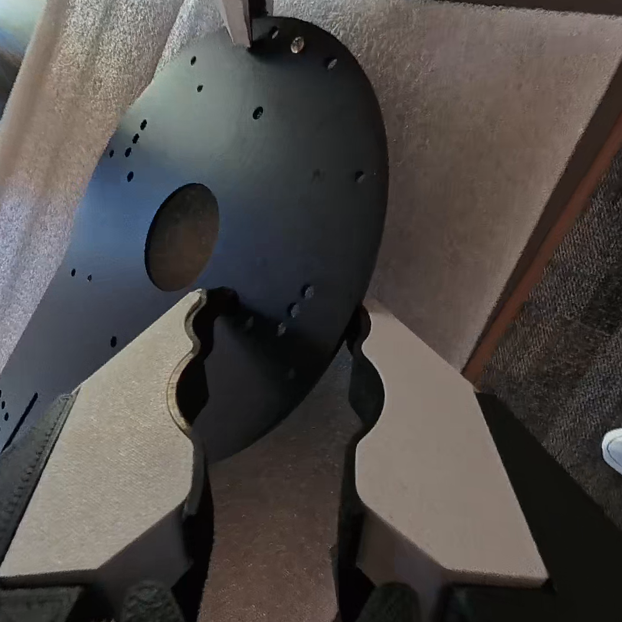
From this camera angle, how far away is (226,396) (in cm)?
14.0

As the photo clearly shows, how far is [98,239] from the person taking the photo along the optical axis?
20.2 cm

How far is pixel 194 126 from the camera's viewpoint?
176 mm

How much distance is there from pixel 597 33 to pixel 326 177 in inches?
3.17

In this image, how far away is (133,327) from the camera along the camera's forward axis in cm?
18.0

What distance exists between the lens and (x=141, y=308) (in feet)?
0.58

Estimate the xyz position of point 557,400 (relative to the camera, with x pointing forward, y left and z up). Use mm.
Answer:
(1052, -527, -198)

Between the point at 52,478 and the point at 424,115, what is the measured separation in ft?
0.47

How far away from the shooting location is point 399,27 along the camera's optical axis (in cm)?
16.3

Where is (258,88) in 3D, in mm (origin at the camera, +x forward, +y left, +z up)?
(160, 18, 73)

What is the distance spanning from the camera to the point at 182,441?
80 mm

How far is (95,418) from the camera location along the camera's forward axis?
84mm

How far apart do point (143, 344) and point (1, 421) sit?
17.2 cm

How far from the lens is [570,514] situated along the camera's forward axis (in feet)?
0.23

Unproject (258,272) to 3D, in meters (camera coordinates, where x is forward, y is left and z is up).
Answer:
(0.144, 0.017, 0.011)
